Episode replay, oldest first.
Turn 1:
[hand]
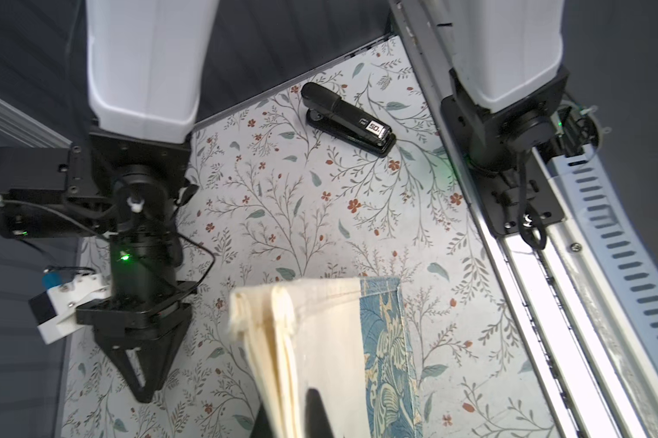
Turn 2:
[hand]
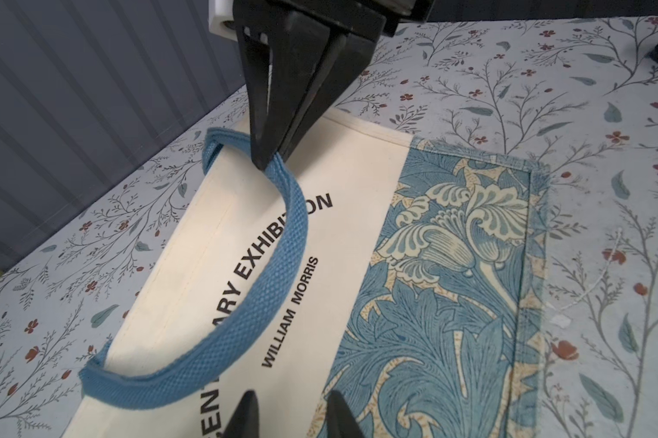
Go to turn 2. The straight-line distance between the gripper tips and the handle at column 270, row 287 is 5.9cm.
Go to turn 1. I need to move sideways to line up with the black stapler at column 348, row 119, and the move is 8.4cm right.
